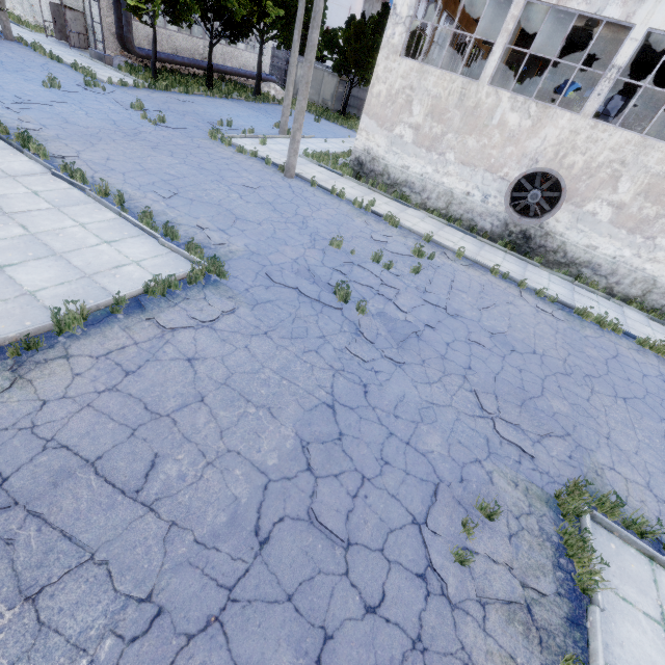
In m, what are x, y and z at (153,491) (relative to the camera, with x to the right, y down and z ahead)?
(-2.23, 1.98, 4.14)

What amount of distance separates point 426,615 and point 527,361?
22.2 feet

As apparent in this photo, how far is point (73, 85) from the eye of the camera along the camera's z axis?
17219 mm

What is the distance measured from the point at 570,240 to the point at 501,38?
8.39m

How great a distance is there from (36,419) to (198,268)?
407 cm

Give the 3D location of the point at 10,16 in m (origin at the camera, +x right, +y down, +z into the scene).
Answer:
(-26.19, -25.77, 27.08)

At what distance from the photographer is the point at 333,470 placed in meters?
4.98

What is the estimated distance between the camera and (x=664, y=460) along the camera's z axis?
716 cm

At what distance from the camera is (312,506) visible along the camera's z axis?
4445 mm

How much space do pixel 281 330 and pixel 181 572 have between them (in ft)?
14.3

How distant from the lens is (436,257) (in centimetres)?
1258

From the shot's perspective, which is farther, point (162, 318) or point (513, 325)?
point (513, 325)

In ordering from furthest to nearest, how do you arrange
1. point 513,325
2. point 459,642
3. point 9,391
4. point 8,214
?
point 513,325, point 8,214, point 9,391, point 459,642

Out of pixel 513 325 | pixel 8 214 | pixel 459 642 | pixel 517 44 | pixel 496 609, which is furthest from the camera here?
pixel 517 44

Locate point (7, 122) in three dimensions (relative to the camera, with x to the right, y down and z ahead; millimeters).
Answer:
(-11246, -7287, 11516)

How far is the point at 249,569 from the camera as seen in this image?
150 inches

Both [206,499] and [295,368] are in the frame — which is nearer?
[206,499]

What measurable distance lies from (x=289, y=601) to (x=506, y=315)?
9649 millimetres

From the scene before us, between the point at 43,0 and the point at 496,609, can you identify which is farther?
the point at 43,0

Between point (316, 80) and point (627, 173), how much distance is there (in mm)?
33452

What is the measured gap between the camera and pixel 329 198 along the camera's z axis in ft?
47.3

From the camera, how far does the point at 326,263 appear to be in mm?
9875

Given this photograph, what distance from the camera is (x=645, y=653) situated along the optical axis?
13.9 feet
